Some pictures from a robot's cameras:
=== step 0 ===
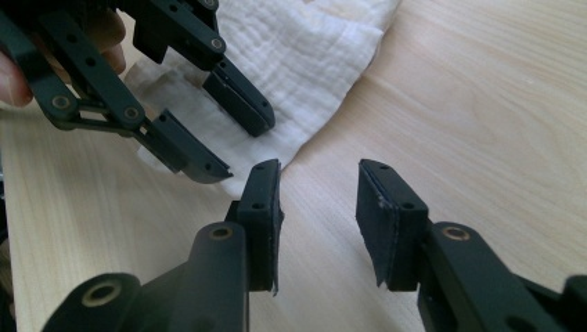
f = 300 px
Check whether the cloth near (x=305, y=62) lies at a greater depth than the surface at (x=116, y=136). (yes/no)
No.

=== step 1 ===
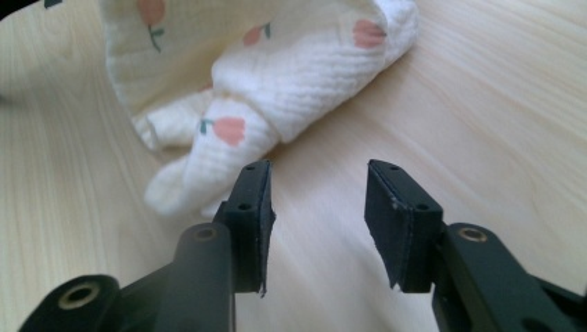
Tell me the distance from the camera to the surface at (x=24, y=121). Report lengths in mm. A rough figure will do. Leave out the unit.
242

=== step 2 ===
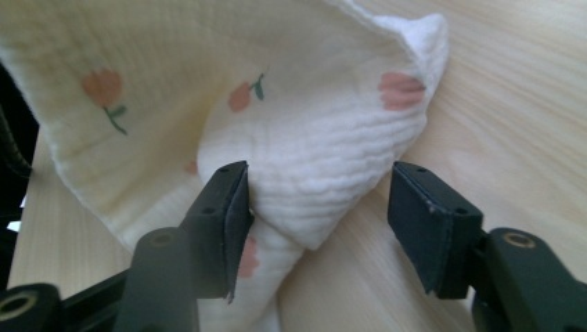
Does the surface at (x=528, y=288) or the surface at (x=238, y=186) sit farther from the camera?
surface at (x=238, y=186)

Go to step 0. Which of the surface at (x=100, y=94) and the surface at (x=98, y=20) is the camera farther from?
surface at (x=98, y=20)

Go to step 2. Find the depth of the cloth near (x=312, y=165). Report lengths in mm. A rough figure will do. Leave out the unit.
100

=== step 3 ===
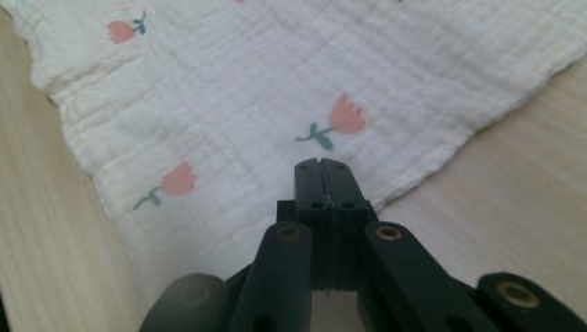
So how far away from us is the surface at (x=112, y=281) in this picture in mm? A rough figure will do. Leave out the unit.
115

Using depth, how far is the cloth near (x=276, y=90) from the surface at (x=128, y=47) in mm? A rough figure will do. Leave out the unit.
92

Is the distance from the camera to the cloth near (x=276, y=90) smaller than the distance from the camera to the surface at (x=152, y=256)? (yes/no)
No.

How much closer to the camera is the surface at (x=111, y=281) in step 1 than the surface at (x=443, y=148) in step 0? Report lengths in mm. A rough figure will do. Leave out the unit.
89

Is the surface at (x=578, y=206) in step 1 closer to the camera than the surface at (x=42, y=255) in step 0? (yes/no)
Yes.

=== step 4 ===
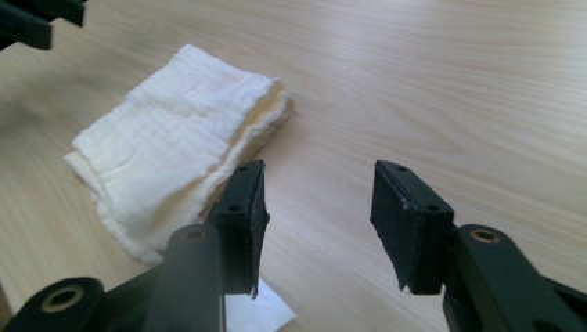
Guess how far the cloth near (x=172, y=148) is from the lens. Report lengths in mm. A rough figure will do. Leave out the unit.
212

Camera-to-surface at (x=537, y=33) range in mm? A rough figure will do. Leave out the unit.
230

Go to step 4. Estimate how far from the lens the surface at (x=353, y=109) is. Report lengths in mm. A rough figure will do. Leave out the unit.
222

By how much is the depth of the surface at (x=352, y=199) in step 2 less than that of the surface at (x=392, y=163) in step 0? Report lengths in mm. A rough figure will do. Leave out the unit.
50

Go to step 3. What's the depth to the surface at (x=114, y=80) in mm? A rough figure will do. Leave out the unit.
156

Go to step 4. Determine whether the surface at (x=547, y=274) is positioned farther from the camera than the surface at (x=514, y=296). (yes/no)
Yes.

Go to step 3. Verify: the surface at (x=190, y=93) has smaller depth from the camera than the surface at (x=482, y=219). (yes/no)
No.

